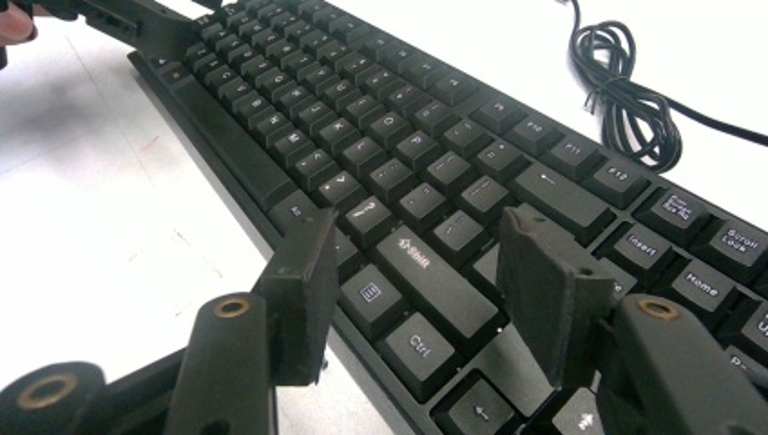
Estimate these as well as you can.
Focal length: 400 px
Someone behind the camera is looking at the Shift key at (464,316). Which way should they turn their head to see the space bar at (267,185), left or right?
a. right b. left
b
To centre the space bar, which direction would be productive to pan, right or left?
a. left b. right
a
